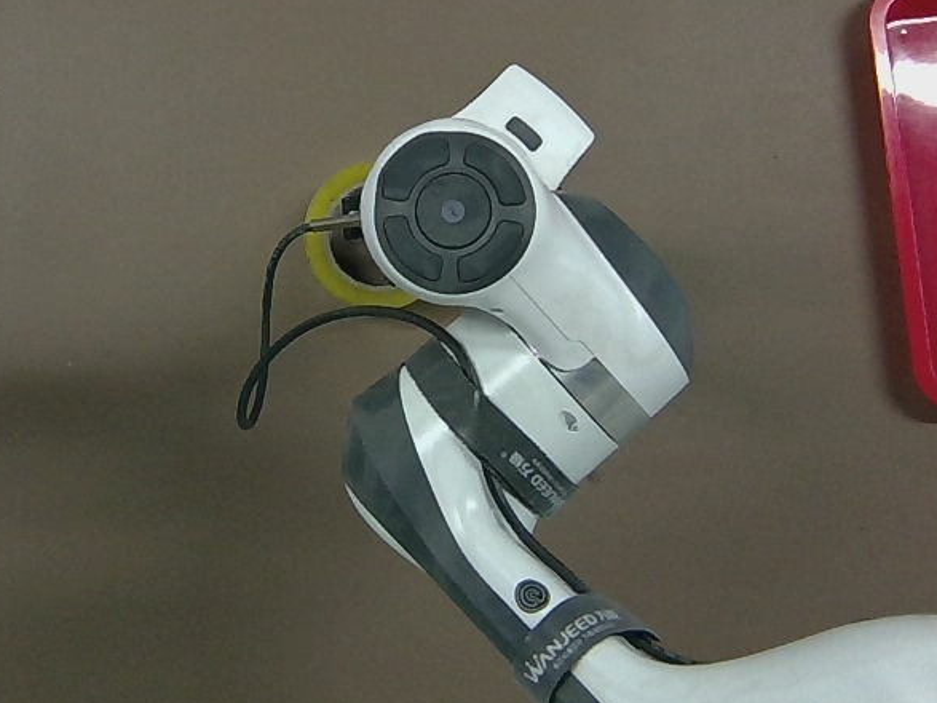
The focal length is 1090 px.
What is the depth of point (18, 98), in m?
0.871
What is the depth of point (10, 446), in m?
0.840
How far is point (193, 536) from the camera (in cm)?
83.1
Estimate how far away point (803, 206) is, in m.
0.852
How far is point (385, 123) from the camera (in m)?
0.857
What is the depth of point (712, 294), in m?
0.848
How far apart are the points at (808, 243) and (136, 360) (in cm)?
52.9
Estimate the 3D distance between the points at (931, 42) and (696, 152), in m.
0.208
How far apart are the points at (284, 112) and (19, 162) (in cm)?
21.2
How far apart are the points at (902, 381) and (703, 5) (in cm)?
32.9
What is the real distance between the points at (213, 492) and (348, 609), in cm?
13.4
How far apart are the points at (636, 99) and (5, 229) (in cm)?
50.4
